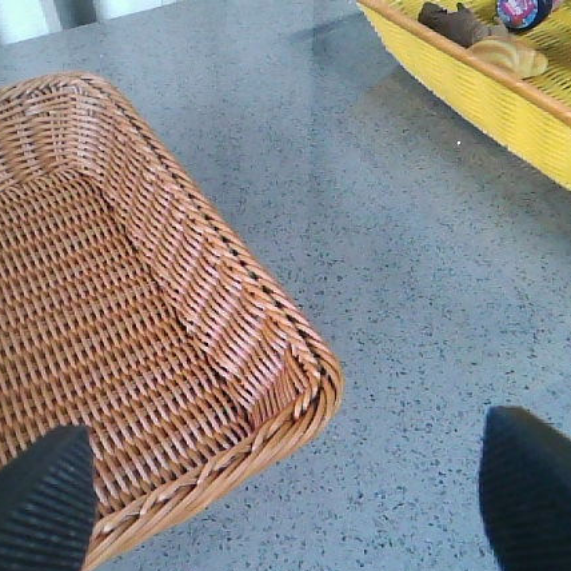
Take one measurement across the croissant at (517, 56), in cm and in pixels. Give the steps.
Real size ≈ 5.6 cm
Edges: (483, 40), (544, 69)
Size in pixels = √((544 - 483)² + (69 - 40)²) = 68 px
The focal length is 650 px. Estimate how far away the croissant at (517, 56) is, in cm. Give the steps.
Depth = focal length · real size / size in pixels = 650 · 5.6 / 68 = 53.5 cm
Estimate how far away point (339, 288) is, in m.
0.404
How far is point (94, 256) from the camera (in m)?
0.411
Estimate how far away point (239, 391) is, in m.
0.333
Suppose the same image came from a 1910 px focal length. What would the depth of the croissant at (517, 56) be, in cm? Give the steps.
Depth = focal length · real size / size in pixels = 1910 · 5.6 / 68 = 157.3 cm
